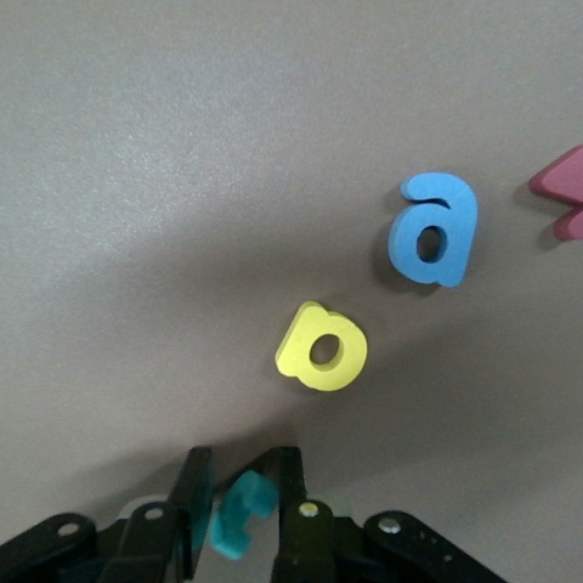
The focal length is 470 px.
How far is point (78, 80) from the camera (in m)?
0.138
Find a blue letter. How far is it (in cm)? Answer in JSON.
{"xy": [437, 230], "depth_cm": 15.0}
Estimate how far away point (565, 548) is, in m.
0.172
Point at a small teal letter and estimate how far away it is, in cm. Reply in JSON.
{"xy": [243, 511], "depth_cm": 15.2}
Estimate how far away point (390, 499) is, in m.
0.165
